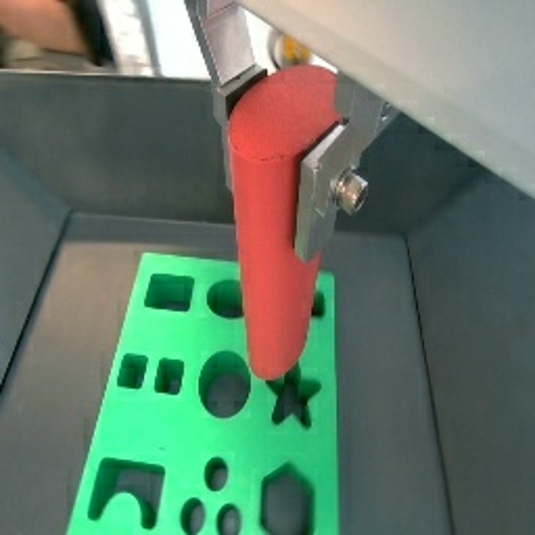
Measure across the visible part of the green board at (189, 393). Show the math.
Physical size ≈ 22.8 cm
Edge pixels: (105, 393), (335, 393)
Apparent size = 335 - 105 = 230 px
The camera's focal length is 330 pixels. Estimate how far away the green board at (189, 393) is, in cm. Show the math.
Distance = focal length × physical size / apparent size = 330 × 22.8 / 230 = 32.7 cm
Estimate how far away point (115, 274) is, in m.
0.44
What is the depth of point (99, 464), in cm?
29.5
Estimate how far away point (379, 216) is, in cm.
44.9
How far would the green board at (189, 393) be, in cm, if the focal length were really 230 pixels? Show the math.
Distance = focal length × physical size / apparent size = 230 × 22.8 / 230 = 22.8 cm
